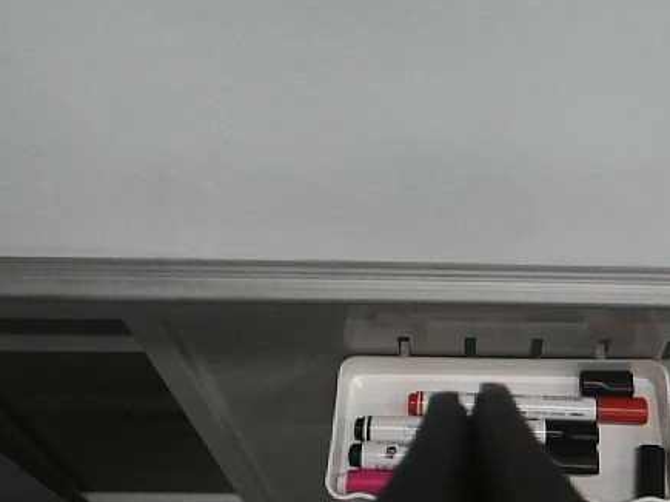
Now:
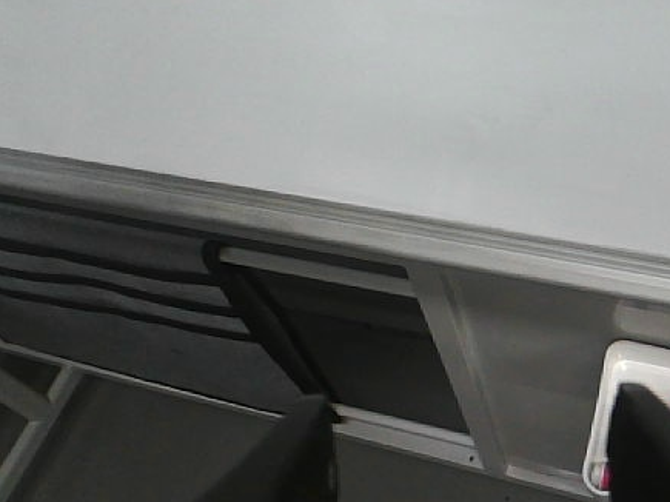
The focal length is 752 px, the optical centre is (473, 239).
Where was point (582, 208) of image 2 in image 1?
[272, 229]
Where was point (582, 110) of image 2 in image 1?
[255, 141]
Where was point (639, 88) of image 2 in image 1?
[300, 117]
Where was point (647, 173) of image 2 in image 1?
[321, 190]
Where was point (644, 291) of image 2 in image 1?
[338, 295]
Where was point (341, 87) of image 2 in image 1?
[16, 142]
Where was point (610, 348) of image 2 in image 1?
[343, 366]
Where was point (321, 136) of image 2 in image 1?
[1, 193]
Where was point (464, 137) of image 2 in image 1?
[150, 178]
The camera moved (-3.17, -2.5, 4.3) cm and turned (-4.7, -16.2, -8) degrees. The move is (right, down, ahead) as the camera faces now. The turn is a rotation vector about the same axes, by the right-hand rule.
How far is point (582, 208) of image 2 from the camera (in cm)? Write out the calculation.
Same point in image 1: (272, 229)
Lens distortion: small
With the camera's turn undone = (272, 229) rotated by (4.7, 16.2, 8) degrees = (496, 156)
Shift in x = 496 - 582 = -86 px
Pixels from centre = 496 - 473 = 23 px
Depth = (focal length * move right - pixels from centre * move ahead) / shift = (752 * (-3.17) - 23 * 4.3) / (-86) = (-2383.84 - 98.9) / (-86) = -2482.74 / (-86) = 28.9 cm
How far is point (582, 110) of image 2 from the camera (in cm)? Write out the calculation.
Same point in image 1: (255, 141)
Lens distortion: small
With the camera's turn undone = (255, 141) rotated by (4.7, 16.2, 8) degrees = (491, 68)
Shift in x = 491 - 582 = -91 px
Pixels from centre = 491 - 473 = 18 px
Depth = (focal length * move right - pixels from centre * move ahead) / shift = (752 * (-3.17) - 18 * 4.3) / (-91) = (-2383.84 - 77.4) / (-91) = -2461.24 / (-91) = 27.0 cm
